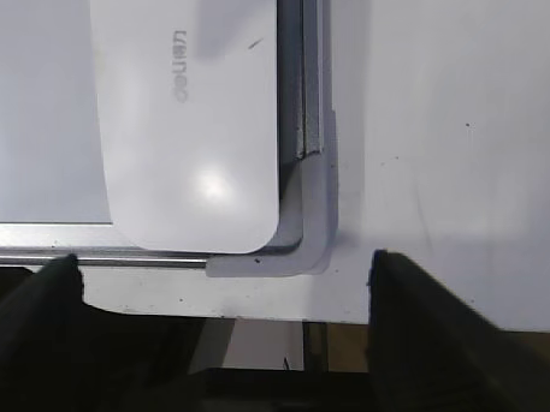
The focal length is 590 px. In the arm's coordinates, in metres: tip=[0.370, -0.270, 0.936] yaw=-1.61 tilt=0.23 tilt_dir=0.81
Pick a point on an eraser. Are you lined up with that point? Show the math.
Eraser: at (183, 70)
Where the gripper would land: (259, 180)
Gap right in the image ≈ -0.025 m
Gap up in the image ≈ 0.036 m
Image right, in the arm's axes = (cos(yaw), sin(yaw)) = (cos(-1.61), sin(-1.61)) = (-0.039, -0.999)
Image up, in the arm's axes = (-sin(yaw), cos(yaw)) = (0.999, -0.039)
Move = gap right · image right + gap up · image up = -0.025 · (-0.039, -0.999) + 0.036 · (0.999, -0.039) = (0.037, 0.024) m
New position = tip + move = (0.370, -0.270) + (0.037, 0.024) = (0.407, -0.246) m
Distance to move = √(0.037² + 0.024²) = 0.044 m
Lined up (within 0.02 m)? 0.044 ≥ 0.02, so no
